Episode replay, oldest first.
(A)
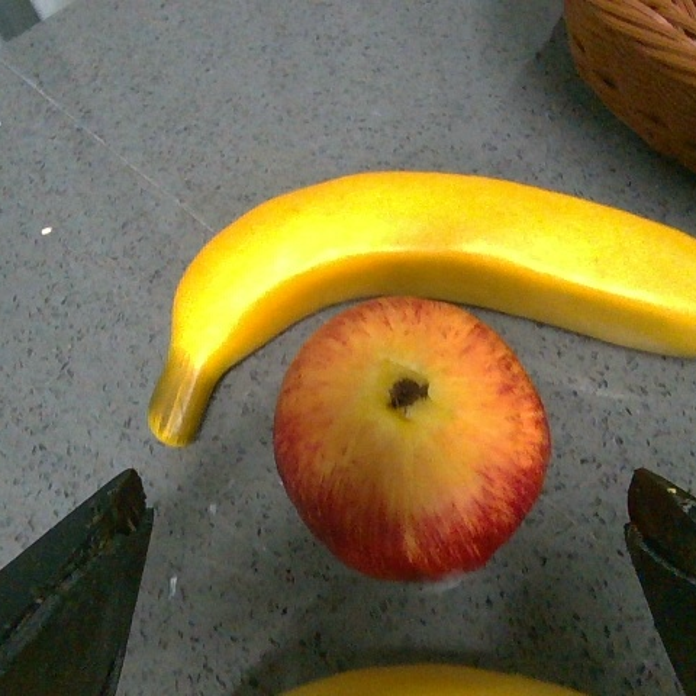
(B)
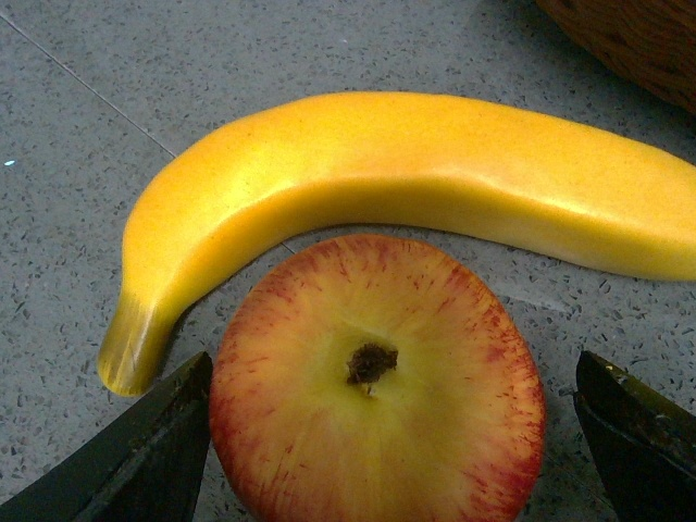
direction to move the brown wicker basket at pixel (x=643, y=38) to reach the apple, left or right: left
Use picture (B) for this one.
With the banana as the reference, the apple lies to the left in the picture.
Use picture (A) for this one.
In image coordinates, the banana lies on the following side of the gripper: right.
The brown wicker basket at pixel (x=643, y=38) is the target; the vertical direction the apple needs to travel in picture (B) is up.
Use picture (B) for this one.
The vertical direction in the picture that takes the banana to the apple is down.
